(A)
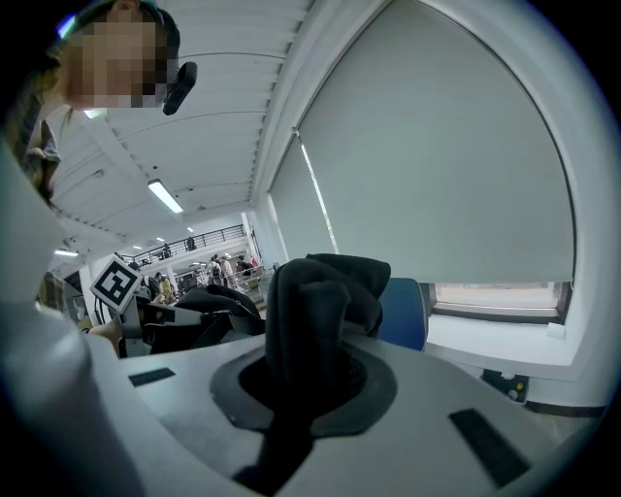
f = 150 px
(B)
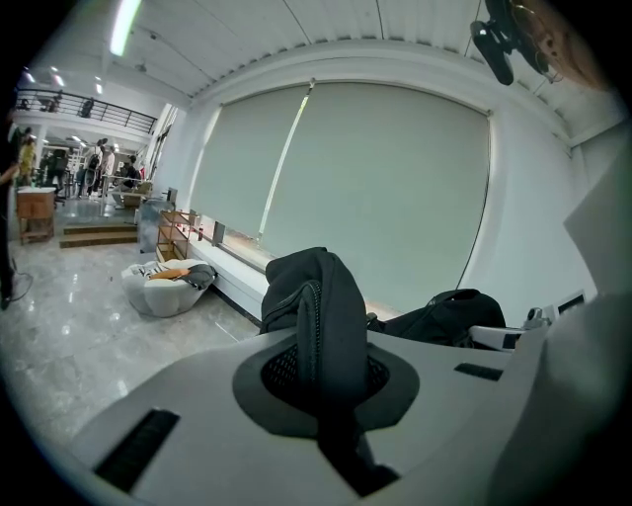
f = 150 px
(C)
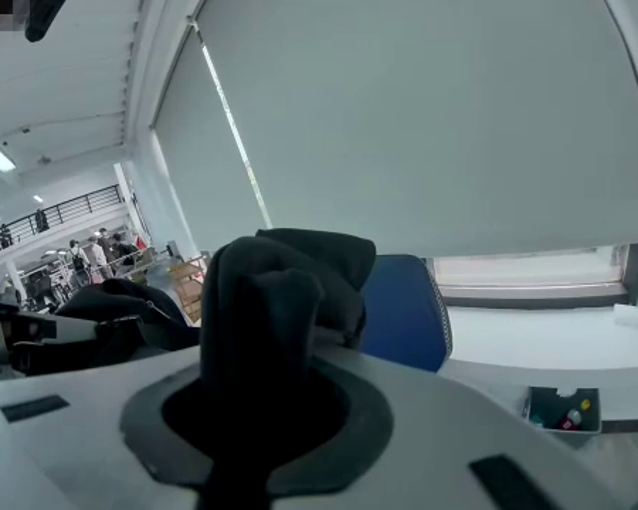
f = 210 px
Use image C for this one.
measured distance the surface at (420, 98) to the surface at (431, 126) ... 0.10 m
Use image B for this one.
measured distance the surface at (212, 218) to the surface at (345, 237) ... 1.70 m
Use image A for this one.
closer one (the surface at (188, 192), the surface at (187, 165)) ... The surface at (187, 165)
